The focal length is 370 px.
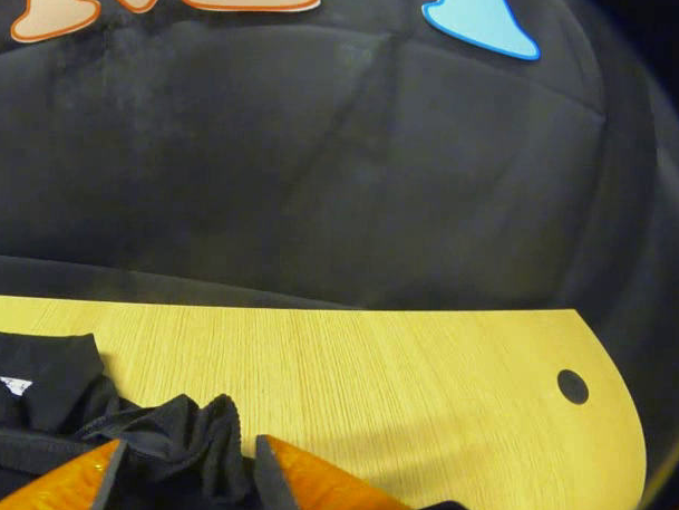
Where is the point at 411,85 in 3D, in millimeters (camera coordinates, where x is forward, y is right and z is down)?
(370, 102, -211)

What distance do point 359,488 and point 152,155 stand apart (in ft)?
1.292

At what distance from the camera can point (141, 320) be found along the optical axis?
271 millimetres

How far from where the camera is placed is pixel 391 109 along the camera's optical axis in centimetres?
37.8

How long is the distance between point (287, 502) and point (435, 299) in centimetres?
41.1

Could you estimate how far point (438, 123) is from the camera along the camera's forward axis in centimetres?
38.9

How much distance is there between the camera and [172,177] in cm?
36.9

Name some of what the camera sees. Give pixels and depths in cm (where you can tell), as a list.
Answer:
- bunched sleeve (191, 429)
- table (391, 383): 27.4 cm

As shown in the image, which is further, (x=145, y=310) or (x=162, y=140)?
(x=162, y=140)

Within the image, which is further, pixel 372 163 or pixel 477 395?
pixel 372 163

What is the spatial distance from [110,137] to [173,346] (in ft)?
0.908

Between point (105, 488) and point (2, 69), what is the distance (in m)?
0.513

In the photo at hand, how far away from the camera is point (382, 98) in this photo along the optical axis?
1.221 feet

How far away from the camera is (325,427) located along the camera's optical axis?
0.722 ft

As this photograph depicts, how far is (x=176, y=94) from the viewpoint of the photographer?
33.5 centimetres

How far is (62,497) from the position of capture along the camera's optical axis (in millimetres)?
58

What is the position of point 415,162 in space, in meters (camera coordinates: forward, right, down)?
(0.403, 0.094, -0.117)

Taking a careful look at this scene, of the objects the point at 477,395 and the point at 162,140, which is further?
the point at 162,140
